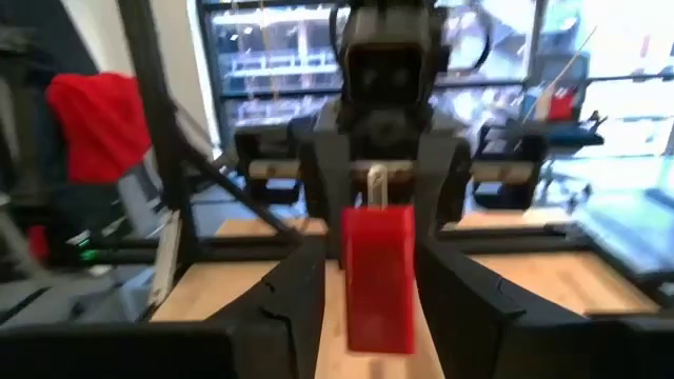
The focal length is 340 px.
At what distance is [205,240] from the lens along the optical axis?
2.111 feet

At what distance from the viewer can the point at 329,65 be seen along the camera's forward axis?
3.232 meters

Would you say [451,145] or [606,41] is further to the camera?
[606,41]

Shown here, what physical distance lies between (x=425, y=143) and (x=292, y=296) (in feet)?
0.465

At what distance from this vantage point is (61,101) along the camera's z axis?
1045 millimetres

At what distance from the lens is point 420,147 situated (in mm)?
187

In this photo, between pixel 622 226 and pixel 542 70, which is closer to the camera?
pixel 622 226

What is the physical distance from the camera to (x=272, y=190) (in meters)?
0.240

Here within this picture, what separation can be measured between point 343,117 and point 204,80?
10.823ft

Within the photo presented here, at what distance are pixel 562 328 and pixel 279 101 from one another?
3.492m

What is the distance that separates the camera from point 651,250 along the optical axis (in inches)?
82.64

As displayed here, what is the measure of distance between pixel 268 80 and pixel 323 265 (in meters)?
3.472

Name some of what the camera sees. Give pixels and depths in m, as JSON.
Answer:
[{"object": "adapter", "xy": [378, 276], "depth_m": 0.125}]

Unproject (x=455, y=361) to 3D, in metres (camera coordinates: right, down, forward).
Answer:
(0.025, 0.039, 0.077)

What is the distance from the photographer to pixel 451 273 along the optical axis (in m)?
0.077

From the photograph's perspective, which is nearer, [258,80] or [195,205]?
[195,205]

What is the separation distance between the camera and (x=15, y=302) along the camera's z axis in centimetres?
179.7

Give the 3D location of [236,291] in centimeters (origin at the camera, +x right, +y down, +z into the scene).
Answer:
(-17.4, 16.6, 55.1)
